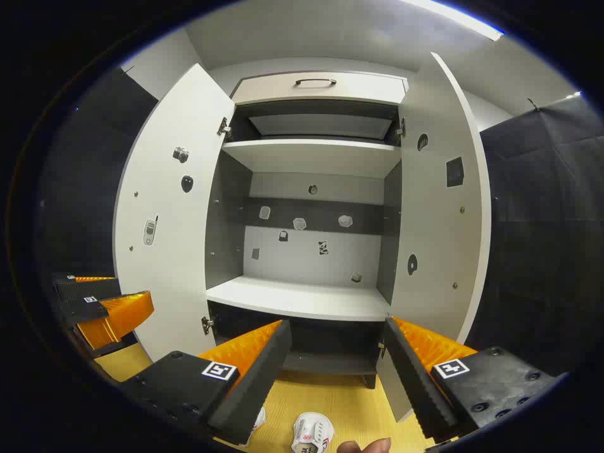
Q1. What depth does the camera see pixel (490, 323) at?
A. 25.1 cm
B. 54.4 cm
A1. B.

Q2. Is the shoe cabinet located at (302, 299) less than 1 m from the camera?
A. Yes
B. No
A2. A.

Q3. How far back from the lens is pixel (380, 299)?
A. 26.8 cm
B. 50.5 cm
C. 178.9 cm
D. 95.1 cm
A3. B.

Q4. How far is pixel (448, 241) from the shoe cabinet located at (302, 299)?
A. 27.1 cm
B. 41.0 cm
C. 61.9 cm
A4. B.

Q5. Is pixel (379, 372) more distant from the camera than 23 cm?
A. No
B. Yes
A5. B.

